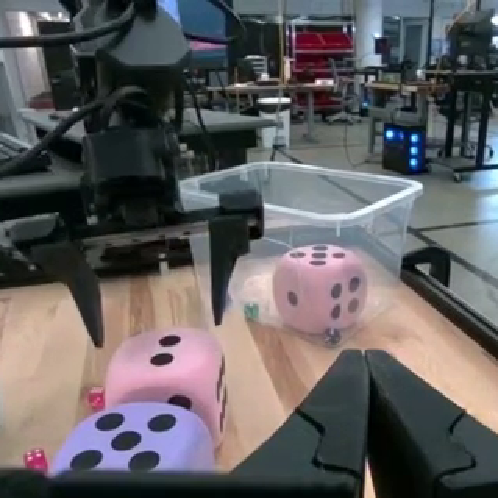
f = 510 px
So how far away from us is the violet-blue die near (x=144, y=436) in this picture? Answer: 300 mm.
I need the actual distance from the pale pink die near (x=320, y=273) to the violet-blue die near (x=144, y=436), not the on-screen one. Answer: 266 mm.
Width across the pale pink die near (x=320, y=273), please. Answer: 102 mm.
